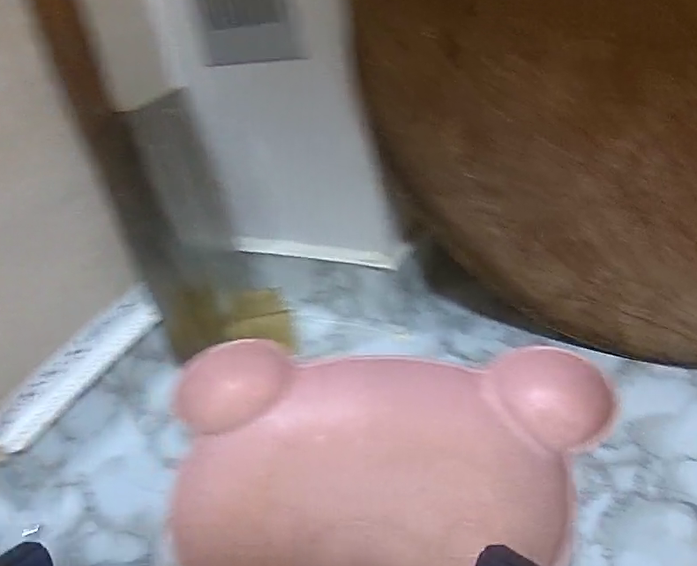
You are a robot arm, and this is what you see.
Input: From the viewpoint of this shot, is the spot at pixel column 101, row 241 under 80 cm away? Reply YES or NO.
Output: YES
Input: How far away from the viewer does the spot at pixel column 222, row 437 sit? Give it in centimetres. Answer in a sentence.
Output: The range from the camera to the spot at pixel column 222, row 437 is 34.0 cm.
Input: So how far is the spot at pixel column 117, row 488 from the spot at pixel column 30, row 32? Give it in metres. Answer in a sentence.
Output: As the crow flies, the spot at pixel column 117, row 488 to the spot at pixel column 30, row 32 is 0.290 m.
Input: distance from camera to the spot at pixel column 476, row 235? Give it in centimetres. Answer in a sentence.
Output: The spot at pixel column 476, row 235 has a depth from the camera of 41.7 cm.
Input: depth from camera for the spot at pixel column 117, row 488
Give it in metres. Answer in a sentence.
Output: Measured from the camera, the spot at pixel column 117, row 488 is 0.381 m away.
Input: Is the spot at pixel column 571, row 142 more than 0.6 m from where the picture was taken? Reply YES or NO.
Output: NO
